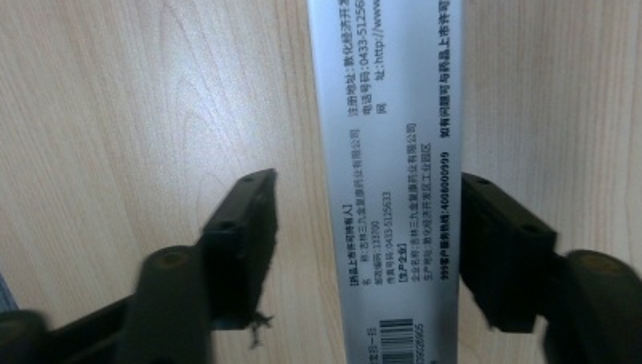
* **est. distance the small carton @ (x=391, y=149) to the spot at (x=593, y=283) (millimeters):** 43
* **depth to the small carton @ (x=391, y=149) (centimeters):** 7.4
